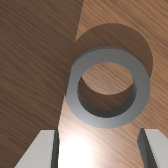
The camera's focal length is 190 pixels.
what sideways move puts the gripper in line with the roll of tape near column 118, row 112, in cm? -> With respect to the gripper tips, the lateral displacement of the roll of tape near column 118, row 112 is 5 cm right.
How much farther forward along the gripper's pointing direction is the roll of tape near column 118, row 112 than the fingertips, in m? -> Moving straight along its axis, the tool tip reaches the level of the roll of tape near column 118, row 112 after 0.12 m.
